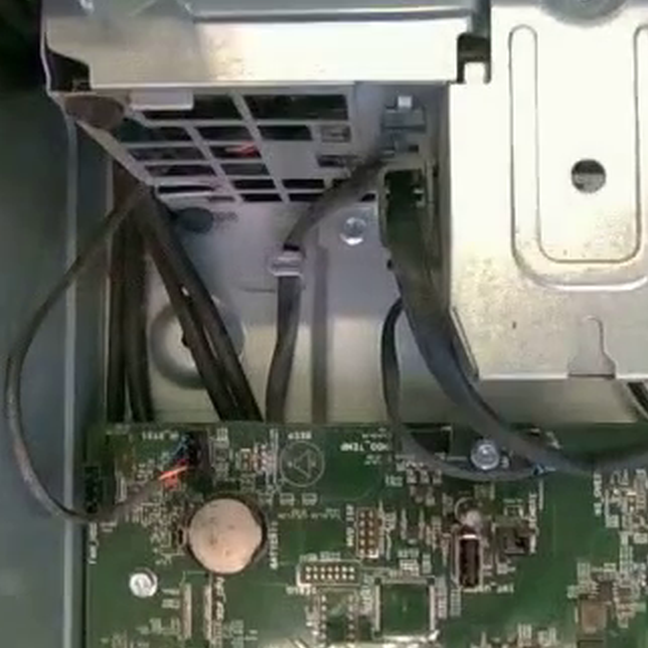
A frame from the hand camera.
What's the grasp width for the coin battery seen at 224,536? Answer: 2.1 centimetres
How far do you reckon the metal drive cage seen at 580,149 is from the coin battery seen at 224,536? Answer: 13.4 centimetres
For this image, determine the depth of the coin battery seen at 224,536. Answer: 21.4 centimetres
